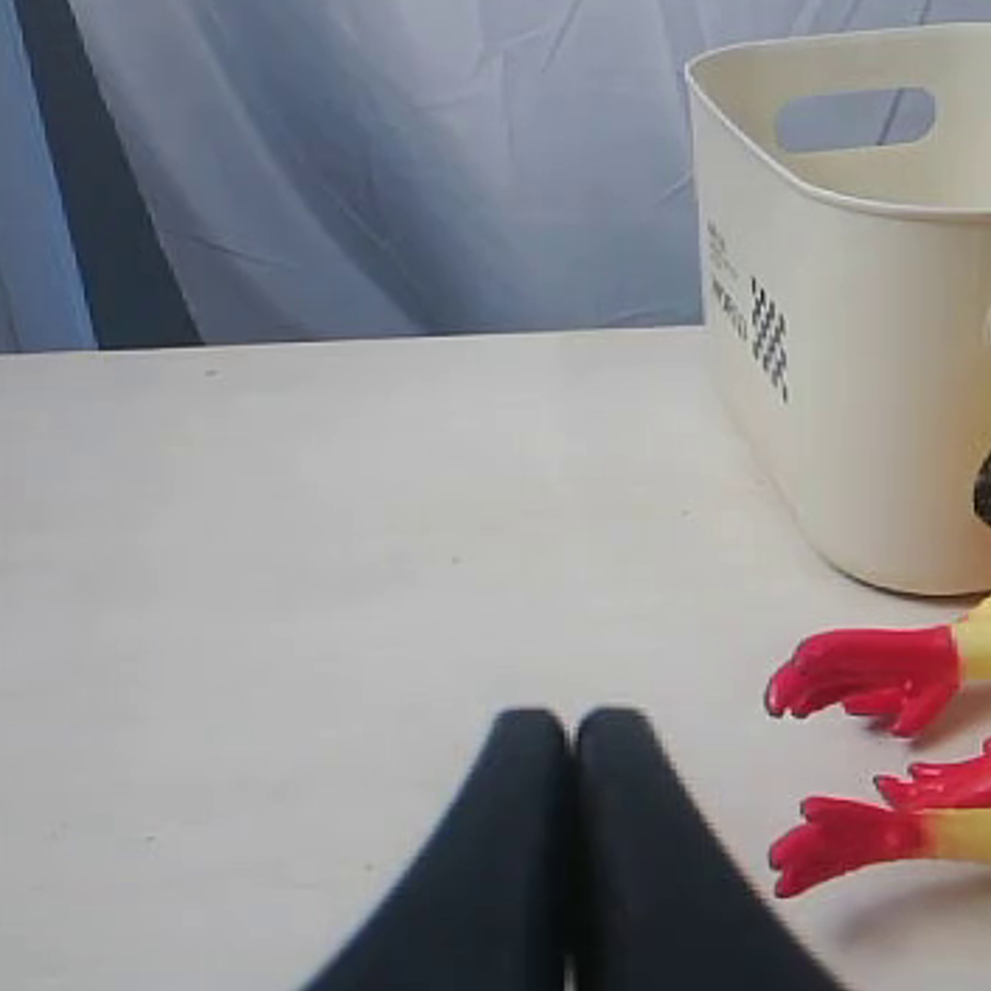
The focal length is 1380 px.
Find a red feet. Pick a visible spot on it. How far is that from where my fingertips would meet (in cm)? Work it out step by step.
Where the fingertips would meet: at (580, 805), depth ≈ 12.0 cm
Red feet: at (840, 835), depth ≈ 33.6 cm
Ahead = object depth - fingertip depth = 33.6 - 12.0 = 21.6 cm
Right of the fingertips ≈ 6.6 cm
Down from the fingertips ≈ 6.5 cm
Total distance = sqrt(ahead^2 + right^2 + down^2) = sqrt(21.6^2 + 6.6^2 + 6.5^2) = 23.5 cm
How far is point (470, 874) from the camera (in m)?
0.09
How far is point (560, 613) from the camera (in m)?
0.48
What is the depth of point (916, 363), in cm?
43.7
